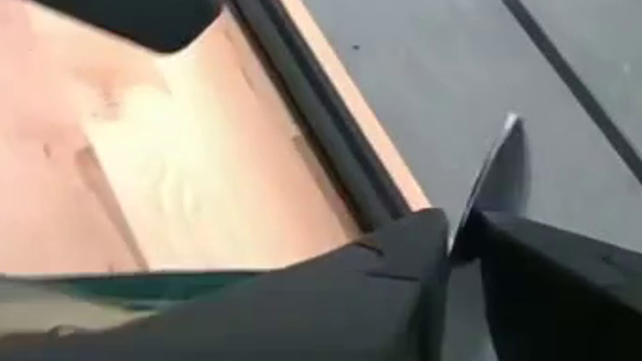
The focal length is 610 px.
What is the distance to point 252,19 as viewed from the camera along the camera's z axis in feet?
1.090

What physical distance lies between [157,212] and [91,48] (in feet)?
0.291

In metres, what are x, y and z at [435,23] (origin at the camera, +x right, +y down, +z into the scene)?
(0.325, -0.445, 1.709)

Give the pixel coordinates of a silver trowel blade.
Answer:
(501, 174)

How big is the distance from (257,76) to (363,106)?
57mm

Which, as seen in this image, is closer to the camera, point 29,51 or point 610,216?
point 29,51

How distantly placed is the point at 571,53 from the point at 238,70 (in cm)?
178.4

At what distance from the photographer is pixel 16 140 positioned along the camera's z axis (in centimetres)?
26.9

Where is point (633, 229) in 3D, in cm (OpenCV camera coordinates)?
(83.5, 13.5, 157.4)

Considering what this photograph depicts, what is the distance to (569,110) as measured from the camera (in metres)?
1.723

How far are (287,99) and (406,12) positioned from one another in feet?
4.793

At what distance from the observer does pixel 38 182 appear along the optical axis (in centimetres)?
26.5

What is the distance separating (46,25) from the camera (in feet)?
0.981

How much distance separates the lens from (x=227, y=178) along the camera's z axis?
29.1 centimetres

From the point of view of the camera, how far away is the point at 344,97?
324 mm

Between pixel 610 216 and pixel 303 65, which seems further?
pixel 610 216

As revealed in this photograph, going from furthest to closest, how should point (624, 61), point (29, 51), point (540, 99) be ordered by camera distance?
1. point (624, 61)
2. point (540, 99)
3. point (29, 51)

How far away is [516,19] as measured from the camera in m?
1.850
